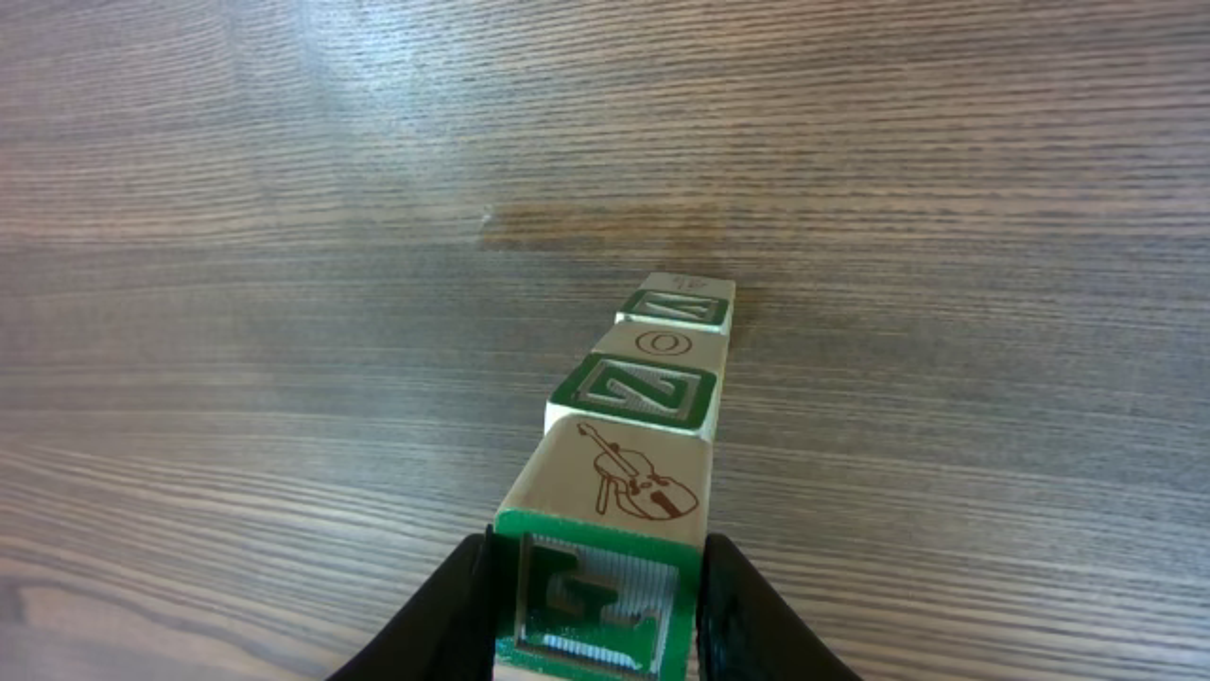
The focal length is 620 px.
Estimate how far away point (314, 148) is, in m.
0.251
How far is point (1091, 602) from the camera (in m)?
0.222
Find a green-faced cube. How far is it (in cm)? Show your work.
Position in the image: (607, 502)
Edges: (495, 536), (698, 562)
Apparent size = sqrt((698 - 495)^2 + (562 - 536)^2) = 205 px
Real size ≈ 2.9 cm
Distance from the camera = focal length * real size / apparent size = 620 * 2.9 / 205 = 8.8 cm
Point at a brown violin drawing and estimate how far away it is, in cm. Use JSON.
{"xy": [653, 498], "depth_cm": 9.2}
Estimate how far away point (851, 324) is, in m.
0.214
